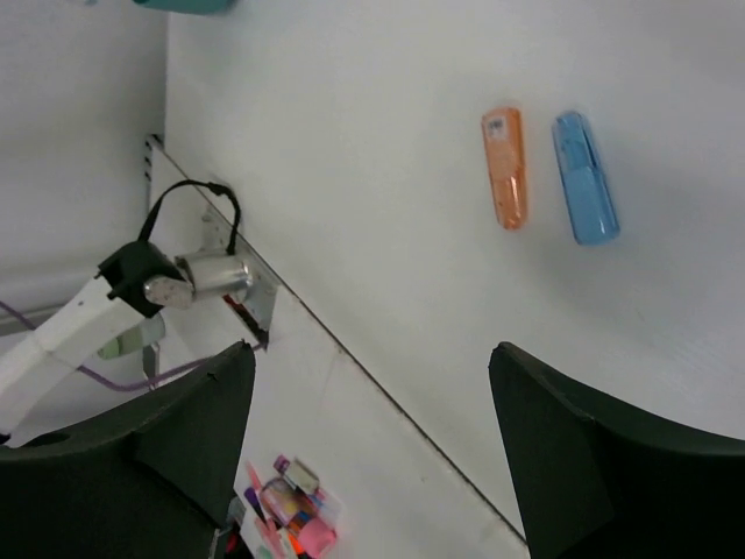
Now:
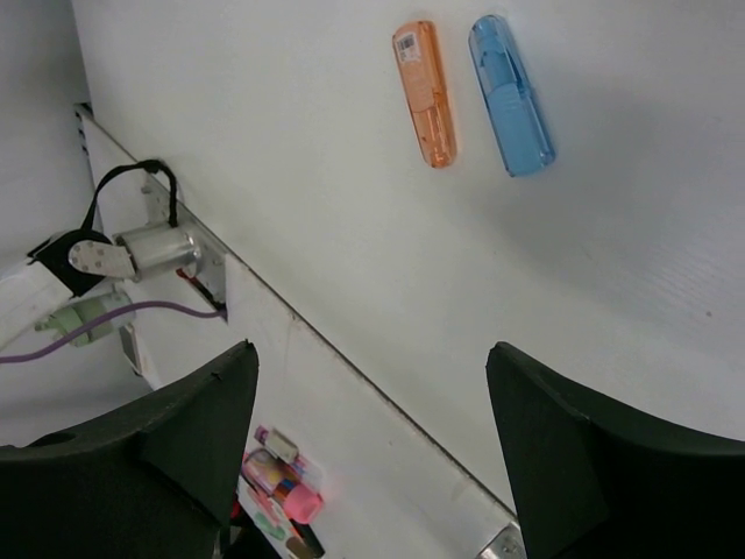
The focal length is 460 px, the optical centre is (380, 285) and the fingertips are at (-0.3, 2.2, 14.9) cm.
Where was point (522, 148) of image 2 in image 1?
[591, 222]
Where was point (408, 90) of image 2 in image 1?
[490, 162]
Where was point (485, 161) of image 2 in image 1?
[554, 228]
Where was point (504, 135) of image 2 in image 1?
[576, 209]
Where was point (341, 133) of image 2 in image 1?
[419, 189]
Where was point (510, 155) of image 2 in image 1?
[579, 226]
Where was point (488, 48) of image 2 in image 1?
[569, 137]
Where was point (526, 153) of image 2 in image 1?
[594, 225]
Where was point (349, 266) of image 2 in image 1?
[407, 307]
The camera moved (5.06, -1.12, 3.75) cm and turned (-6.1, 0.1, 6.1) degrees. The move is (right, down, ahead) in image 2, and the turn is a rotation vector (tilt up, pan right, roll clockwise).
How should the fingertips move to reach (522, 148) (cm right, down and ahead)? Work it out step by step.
Same point in image 1: (591, 222)
Lens distortion: small
Without the rotation = (591, 222) rotated by (6.1, -0.1, -6.1) degrees = (584, 149)
Disparity in x = 584 - 522 = 62 px
Pixels from centre = 584 - 380 = 204 px
Depth = (focal length * move right - pixels from centre * move ahead) / disparity = (460 * 5.06 - 204 * 3.75) / 62 = (2327.6 - 765) / 62 = 1562.6 / 62 = 25.2 cm
Right of the camera = (x - centre x) * depth / focal length = (522 - 380) * 25.2 / 460 = 7.8 cm
Down from the camera = (y - centre y) * depth / focal length = (148 - 285) * 25.2 / 460 = -7.5 cm
Offset = (right, down, depth) - fingertips = (7.8, -7.5, 25.2) - (-0.3, 2.2, 14.9) = (8.1, -9.7, 10.3) cm
Would closing now pinch that exact spot? no
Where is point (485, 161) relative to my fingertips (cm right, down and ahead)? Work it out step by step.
Same point in image 1: (554, 228)
Lens distortion: small
Without the rotation = (554, 228) rotated by (6.1, -0.1, -6.1) degrees = (547, 159)
Disparity in x = 547 - 485 = 62 px
Pixels from centre = 547 - 380 = 167 px
Depth = (focal length * move right - pixels from centre * move ahead) / disparity = (460 * 5.06 - 167 * 3.75) / 62 = (2327.6 - 626.25) / 62 = 1701.35 / 62 = 27.4 cm
Right of the camera = (x - centre x) * depth / focal length = (485 - 380) * 27.4 / 460 = 6.3 cm
Down from the camera = (y - centre y) * depth / focal length = (161 - 285) * 27.4 / 460 = -7.4 cm
Offset = (right, down, depth) - fingertips = (6.3, -7.4, 27.4) - (-0.3, 2.2, 14.9) = (6.6, -9.6, 12.5) cm
Would closing now pinch that exact spot? no
